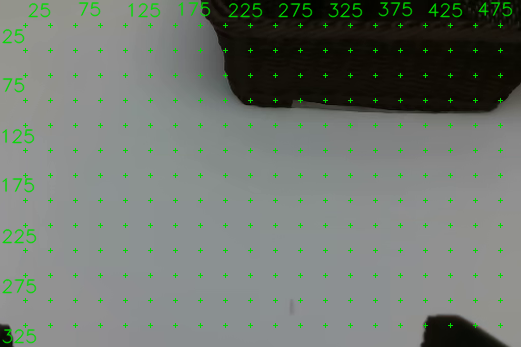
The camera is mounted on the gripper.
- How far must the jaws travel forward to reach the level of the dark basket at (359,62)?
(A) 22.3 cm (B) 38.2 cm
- B
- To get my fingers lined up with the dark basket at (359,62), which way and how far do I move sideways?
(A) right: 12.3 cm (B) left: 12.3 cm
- A
